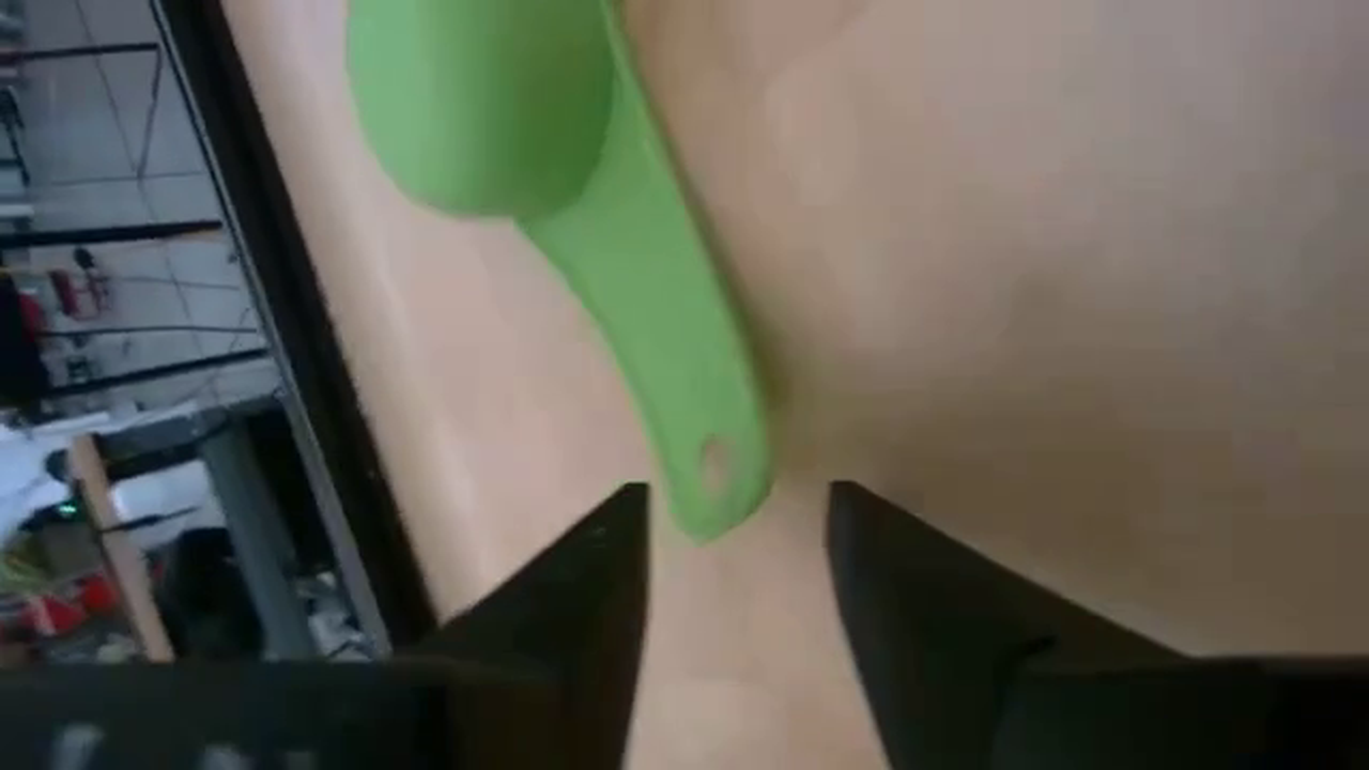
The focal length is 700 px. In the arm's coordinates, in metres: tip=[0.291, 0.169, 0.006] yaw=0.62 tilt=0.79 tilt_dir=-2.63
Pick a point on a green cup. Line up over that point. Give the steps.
Green cup: at (561, 193)
Where the gripper would land: (804, 488)
Error right in the image: about -0.050 m
Error up in the image: about 0.049 m
Image right, in the arm's axes = (cos(yaw), sin(yaw)) = (cos(0.62), sin(0.62)) = (0.814, 0.581)
Image up, in the arm's axes = (-sin(yaw), cos(yaw)) = (-0.581, 0.814)
Move = error right * image right + error up * image up = -0.050 * (0.814, 0.581) + 0.049 * (-0.581, 0.814) = (-0.069, 0.011) m
New position = tip + move = (0.291, 0.169) + (-0.069, 0.011) = (0.222, 0.180) m
Length of the move = sqrt((-0.069)^2 + 0.011^2) = 0.070 m
Lined up before the move (within 0.02 m)? 0.070 >= 0.02, so no
